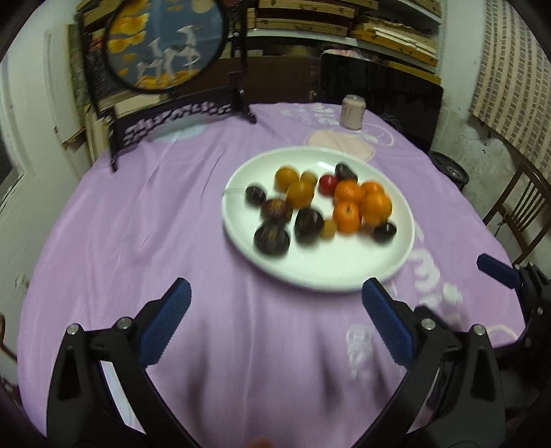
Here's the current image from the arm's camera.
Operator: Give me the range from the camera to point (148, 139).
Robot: ~449 millimeters
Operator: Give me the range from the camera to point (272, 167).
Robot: ~329 millimeters
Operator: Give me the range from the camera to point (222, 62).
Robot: ~907 millimeters
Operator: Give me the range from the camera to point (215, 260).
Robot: ~231 millimeters
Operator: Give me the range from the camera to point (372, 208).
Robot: ~230 millimeters
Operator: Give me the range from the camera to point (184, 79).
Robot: ~393 millimeters
